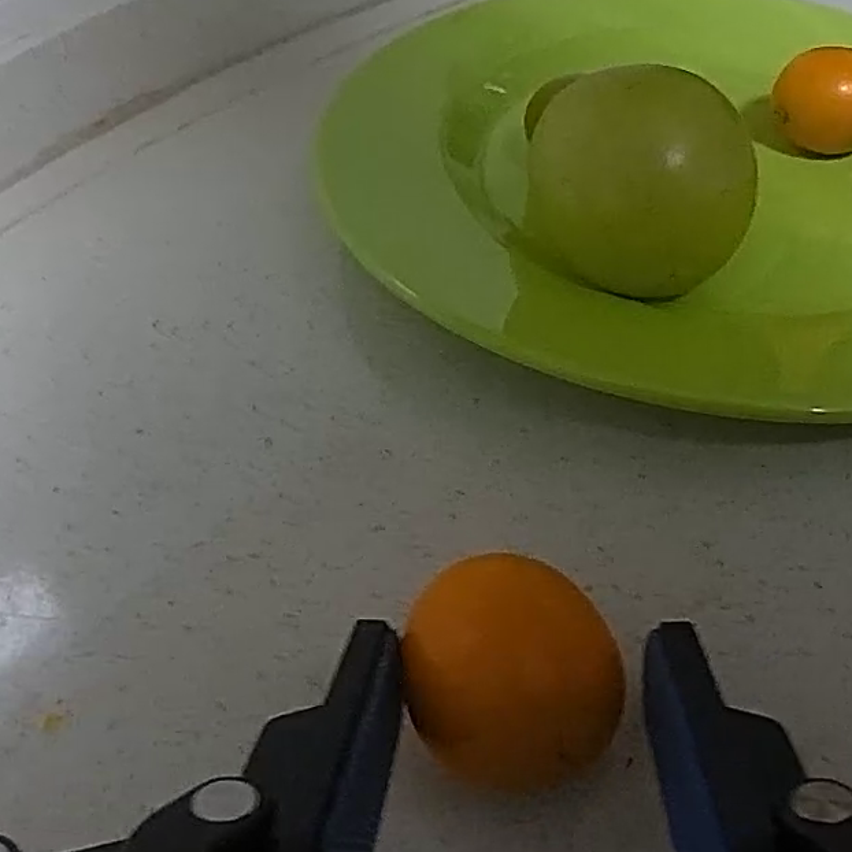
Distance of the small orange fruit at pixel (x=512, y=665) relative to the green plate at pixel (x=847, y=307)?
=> 12.4 centimeters
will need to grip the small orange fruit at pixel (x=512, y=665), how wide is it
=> 3.0 centimeters
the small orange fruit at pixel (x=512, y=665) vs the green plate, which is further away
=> The green plate
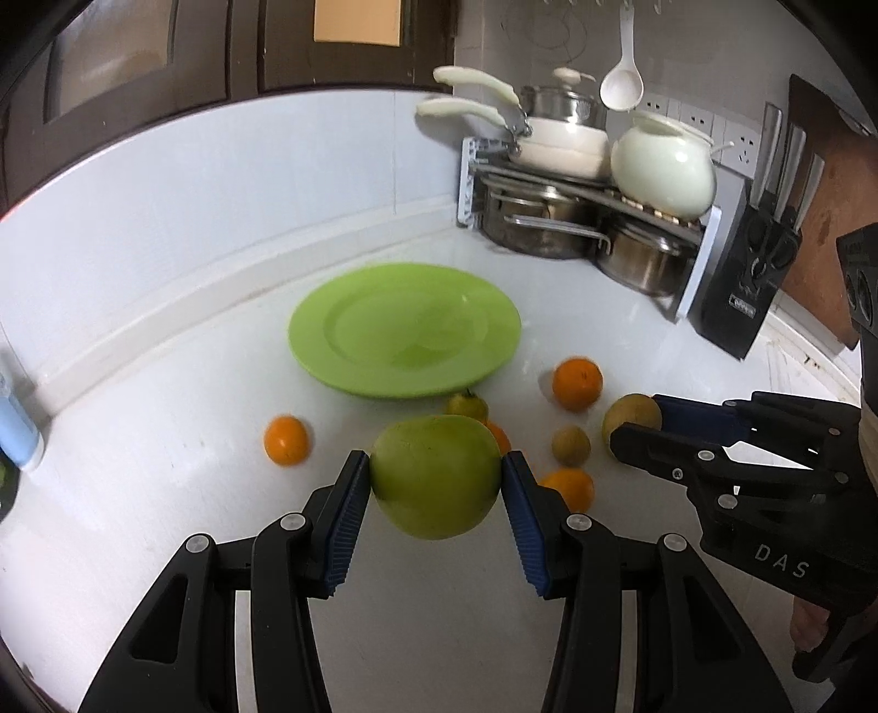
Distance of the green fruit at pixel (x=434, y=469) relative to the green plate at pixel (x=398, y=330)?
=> 23.0 centimeters
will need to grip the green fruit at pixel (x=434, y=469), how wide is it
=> 4.5 centimeters
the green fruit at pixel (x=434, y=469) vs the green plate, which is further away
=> The green plate
